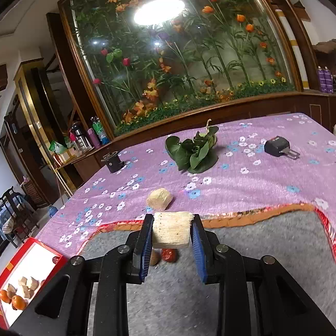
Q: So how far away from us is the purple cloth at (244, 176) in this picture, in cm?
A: around 27.1 cm
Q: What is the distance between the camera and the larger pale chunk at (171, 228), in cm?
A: around 10.3 cm
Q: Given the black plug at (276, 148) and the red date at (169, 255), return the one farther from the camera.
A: the black plug
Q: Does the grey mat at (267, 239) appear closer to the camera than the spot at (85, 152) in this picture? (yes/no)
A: yes
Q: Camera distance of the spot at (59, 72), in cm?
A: around 291.1 cm
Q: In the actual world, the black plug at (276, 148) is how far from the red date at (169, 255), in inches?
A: around 11.3 in
